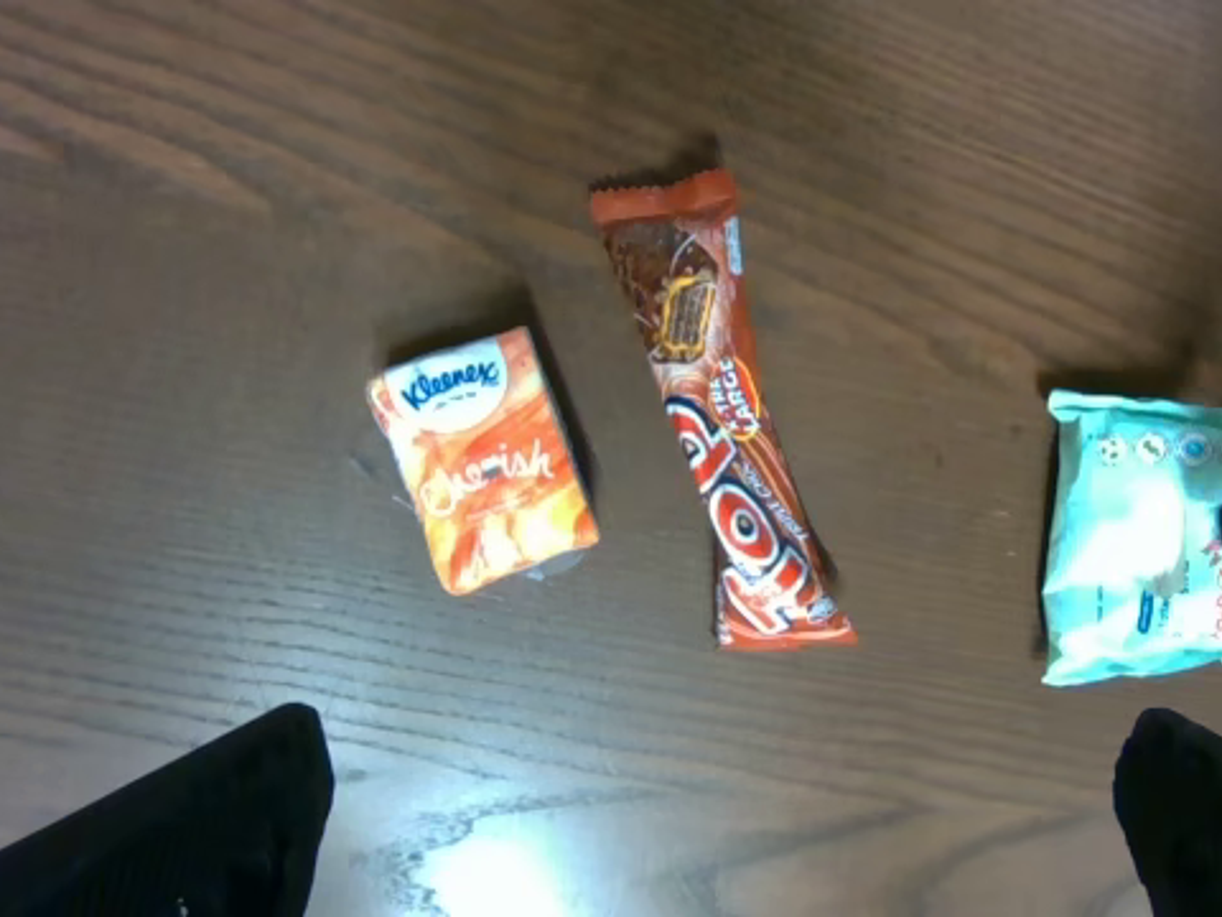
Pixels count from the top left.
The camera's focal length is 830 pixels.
Taking its longest dimension, the small orange tissue pack located at (464, 406) measures about seven centimetres.
A grasp on the small orange tissue pack located at (464, 406) requires a jaw opening of about five centimetres.
The distance from the camera to the long orange-brown snack bar located at (668, 225) is twenty-eight centimetres.
Looking at the small orange tissue pack located at (464, 406) and the packet located at (1141, 564), the one further back is the packet.
